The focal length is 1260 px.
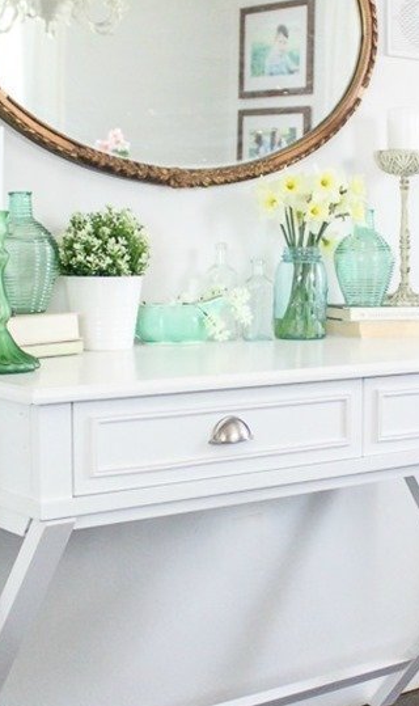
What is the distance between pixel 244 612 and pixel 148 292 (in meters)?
0.69

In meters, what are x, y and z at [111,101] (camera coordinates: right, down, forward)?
(-0.18, -0.46, 2.29)

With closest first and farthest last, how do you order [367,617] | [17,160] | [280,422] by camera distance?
1. [280,422]
2. [17,160]
3. [367,617]

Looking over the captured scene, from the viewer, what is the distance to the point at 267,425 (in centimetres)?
186

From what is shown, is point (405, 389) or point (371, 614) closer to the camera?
point (405, 389)

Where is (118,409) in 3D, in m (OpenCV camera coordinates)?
(-0.12, 0.08, 1.70)

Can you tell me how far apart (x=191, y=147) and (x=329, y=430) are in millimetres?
727

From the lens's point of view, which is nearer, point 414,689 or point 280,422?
point 280,422

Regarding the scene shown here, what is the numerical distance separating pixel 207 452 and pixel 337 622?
3.56 feet

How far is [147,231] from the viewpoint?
94.2 inches

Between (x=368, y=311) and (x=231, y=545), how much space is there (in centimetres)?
55

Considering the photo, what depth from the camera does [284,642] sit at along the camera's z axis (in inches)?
104

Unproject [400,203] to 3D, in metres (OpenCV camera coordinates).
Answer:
(0.43, -0.33, 2.81)

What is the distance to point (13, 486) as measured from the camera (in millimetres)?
1702

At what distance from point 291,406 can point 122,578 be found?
2.16 ft

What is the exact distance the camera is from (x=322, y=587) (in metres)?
2.71

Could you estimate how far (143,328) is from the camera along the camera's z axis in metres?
2.30

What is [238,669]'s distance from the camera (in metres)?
2.58

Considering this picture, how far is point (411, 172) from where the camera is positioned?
8.69 ft

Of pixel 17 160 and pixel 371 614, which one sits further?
pixel 371 614

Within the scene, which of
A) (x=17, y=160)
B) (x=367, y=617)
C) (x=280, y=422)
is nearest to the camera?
(x=280, y=422)

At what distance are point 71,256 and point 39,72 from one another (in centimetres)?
32

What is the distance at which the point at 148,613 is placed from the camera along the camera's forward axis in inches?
95.2
